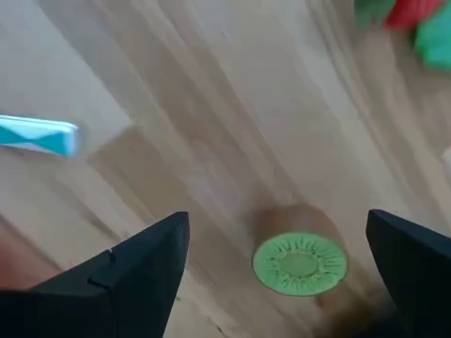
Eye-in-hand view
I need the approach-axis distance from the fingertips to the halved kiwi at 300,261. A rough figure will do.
3cm
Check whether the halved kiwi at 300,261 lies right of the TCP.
Yes
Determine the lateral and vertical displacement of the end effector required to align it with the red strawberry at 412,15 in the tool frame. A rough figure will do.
Right 6cm / up 7cm
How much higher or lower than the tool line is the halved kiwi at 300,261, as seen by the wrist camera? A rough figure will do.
Down 4cm
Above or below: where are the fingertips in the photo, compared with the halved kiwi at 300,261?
Above
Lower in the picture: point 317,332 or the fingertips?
Point 317,332
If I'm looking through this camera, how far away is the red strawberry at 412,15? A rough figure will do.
13cm
